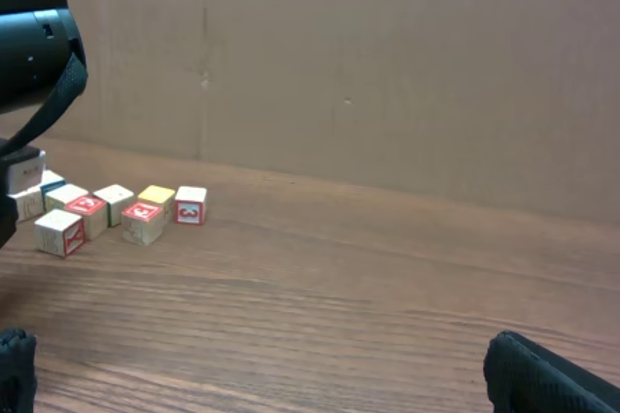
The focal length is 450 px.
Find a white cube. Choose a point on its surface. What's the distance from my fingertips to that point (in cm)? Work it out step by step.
Where the fingertips would meet: at (270, 353), depth ≈ 9.5 cm
White cube: at (60, 238), depth ≈ 39.7 cm
Ahead = object depth - fingertip depth = 39.7 - 9.5 = 30.2 cm
Right of the fingertips ≈ -18.8 cm
Down from the fingertips ≈ 0.9 cm
Distance = √(ahead² + right² + down²) = √(30.2² + (-18.8)² + 0.9²) = 35.6 cm
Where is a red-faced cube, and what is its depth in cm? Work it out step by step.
Location: (191, 195)
Edges: (190, 187), (190, 224)
Apparent size = 224 - 187 = 37 px
True size ≈ 4.0 cm
Distance from the camera = focal length · true size / apparent size = 450 · 4.0 / 37 = 48.6 cm
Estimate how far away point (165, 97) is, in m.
0.613
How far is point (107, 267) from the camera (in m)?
0.400
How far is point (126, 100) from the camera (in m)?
0.622
